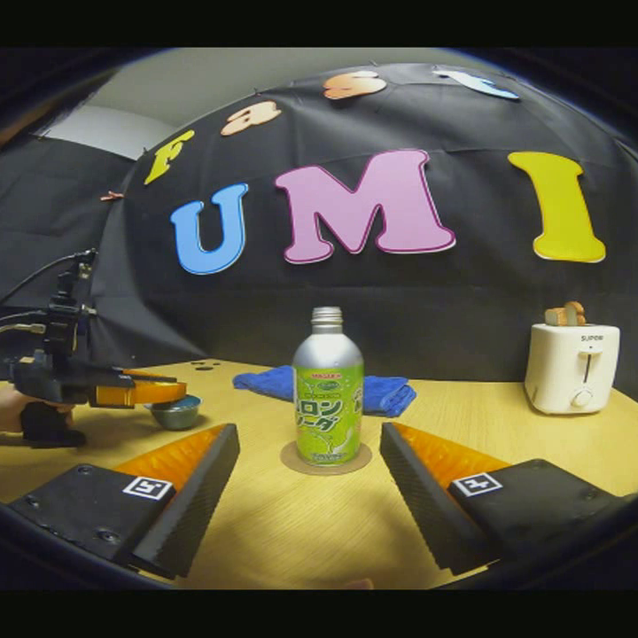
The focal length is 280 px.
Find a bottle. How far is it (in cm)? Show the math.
Position in the image: (326, 360)
Opposite edges: (293, 387), (362, 385)
Size in the image = sqrt((362 - 293)^2 + (387 - 385)^2) = 69 px
Actual size: about 6.6 cm
Distance from the camera = focal length * actual size / size in the image = 280 * 6.6 / 69 = 26.8 cm
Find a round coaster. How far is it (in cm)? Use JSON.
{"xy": [291, 457], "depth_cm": 29.6}
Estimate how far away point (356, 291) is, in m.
0.606
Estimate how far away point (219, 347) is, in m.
0.835
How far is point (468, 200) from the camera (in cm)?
44.5
